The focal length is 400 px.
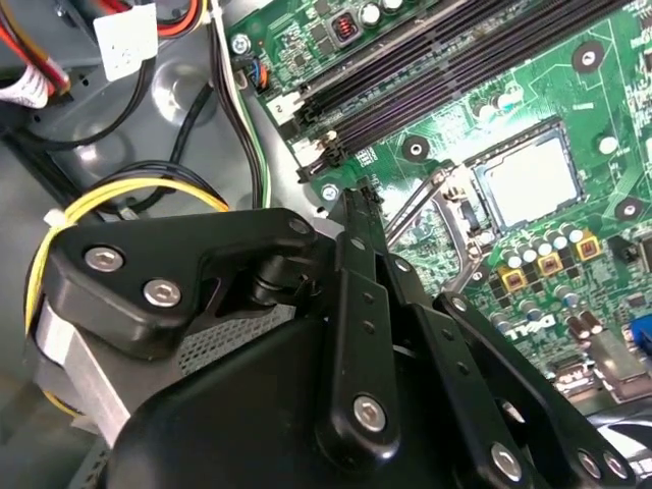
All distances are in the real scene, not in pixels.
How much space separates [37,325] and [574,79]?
198mm

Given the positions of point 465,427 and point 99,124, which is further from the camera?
point 99,124

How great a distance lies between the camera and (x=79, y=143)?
0.127m

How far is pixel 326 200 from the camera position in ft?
0.630

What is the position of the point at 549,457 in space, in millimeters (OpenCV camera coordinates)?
(45, 44, 81)

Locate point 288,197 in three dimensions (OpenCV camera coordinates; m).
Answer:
(-0.018, -0.023, 0.202)

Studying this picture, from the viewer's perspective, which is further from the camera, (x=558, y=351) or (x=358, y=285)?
(x=558, y=351)

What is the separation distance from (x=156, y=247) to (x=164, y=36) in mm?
92

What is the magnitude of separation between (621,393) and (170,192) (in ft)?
0.812

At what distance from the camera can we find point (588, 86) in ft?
0.541

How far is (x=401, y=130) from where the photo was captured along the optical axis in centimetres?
17.7

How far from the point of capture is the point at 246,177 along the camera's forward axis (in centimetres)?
19.9

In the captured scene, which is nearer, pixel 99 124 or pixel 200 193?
pixel 200 193

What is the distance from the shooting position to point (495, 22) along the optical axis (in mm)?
155

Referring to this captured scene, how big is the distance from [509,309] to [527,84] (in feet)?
0.378

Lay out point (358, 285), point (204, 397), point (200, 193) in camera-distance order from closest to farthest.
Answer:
1. point (204, 397)
2. point (358, 285)
3. point (200, 193)

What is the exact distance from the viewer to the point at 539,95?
0.167 m

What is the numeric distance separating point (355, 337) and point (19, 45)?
11.4 centimetres

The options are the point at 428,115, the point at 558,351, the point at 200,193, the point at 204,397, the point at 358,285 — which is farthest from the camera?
the point at 558,351

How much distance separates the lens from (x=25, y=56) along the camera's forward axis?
108mm

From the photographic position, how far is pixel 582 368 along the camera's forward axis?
8.94 inches

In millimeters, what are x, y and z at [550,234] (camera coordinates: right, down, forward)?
(110, -4, 195)

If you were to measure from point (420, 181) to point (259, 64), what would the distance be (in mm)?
86
